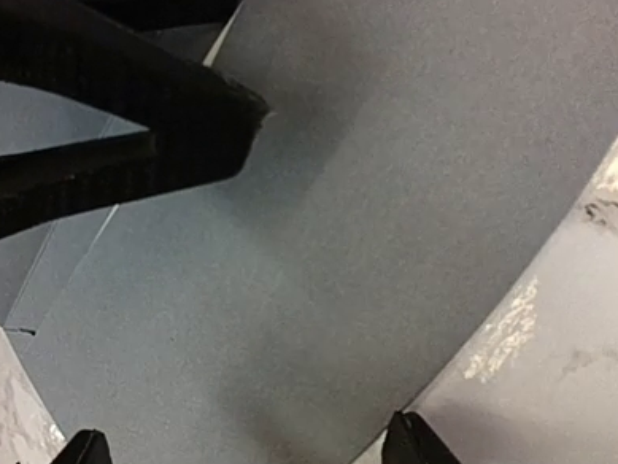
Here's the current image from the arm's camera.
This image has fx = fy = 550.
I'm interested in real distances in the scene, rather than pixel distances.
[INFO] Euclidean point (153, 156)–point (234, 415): 2.6 inches.
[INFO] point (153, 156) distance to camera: 3.2 inches.
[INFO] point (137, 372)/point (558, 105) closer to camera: Point (558, 105).
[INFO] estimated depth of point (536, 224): 3.7 inches.
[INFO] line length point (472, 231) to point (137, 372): 3.6 inches.
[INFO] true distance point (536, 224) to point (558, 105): 0.8 inches.
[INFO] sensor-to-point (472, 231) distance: 3.9 inches.
